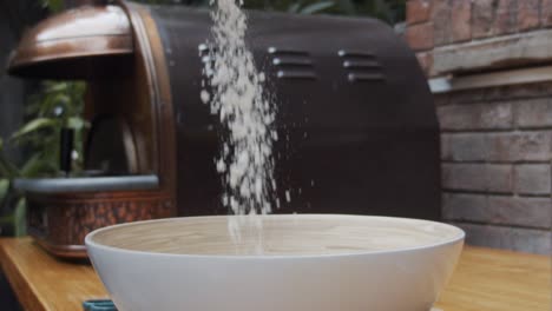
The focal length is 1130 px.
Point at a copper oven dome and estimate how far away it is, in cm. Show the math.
Pixel: (74, 44)
Edge pixels: (8, 63), (130, 28)
Size in the image = √((130 - 8)² + (63 - 28)²) = 127 px
Physical size ≈ 26.2 cm
Distance = focal length · physical size / size in the image = 1130 · 26.2 / 127 = 233.1 cm
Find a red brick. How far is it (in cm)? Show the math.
Pixel: (475, 117)
Edge pixels: (439, 118), (512, 116)
Size in the image = √((512 - 439)² + (118 - 116)²) = 73 px
Physical size ≈ 16.7 cm
Distance = focal length · physical size / size in the image = 1130 · 16.7 / 73 = 258.5 cm
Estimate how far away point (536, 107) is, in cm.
240.4
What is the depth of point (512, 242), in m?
2.490
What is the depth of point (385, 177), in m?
2.454
